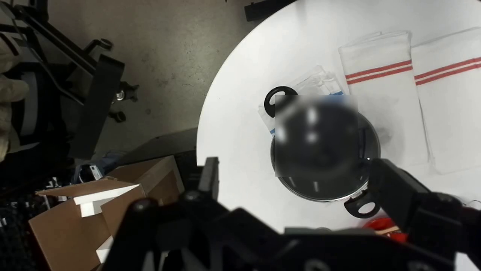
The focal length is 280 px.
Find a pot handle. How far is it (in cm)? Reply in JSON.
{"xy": [356, 202], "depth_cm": 68.0}
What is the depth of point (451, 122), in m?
0.680
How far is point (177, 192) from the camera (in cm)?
114.4
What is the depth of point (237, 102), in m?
0.796
